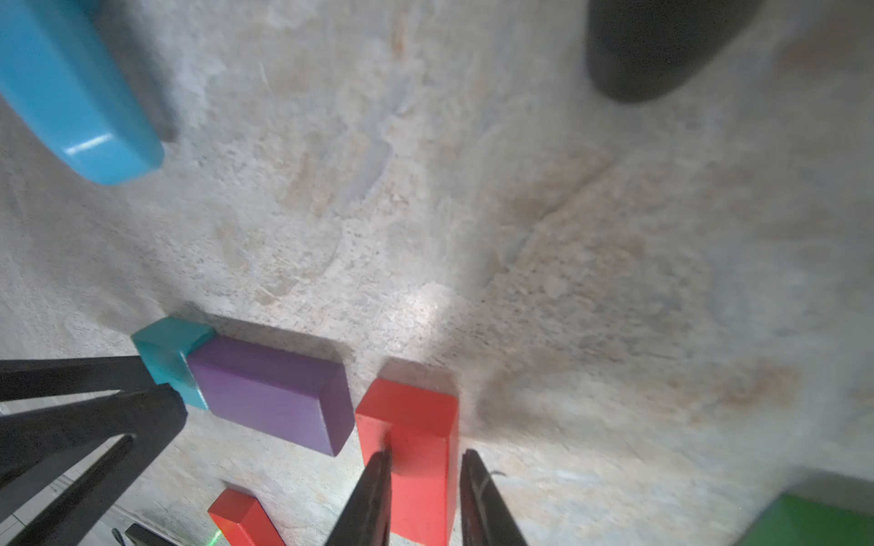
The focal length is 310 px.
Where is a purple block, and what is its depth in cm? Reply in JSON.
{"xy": [269, 392], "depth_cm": 10.4}
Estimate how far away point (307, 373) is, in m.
0.105
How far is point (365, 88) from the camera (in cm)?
6.8
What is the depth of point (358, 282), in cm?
9.2
